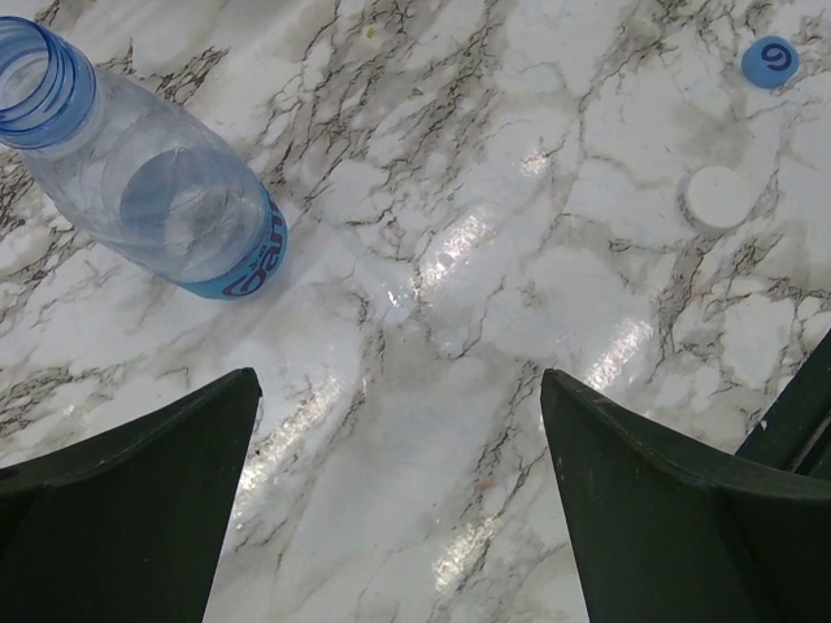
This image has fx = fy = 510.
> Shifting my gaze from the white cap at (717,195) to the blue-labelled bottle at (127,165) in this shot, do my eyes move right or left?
left
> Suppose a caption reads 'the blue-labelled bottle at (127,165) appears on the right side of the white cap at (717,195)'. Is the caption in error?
yes
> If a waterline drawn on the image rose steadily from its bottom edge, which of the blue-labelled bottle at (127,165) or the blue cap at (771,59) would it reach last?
the blue cap
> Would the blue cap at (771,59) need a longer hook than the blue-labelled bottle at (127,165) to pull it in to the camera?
yes
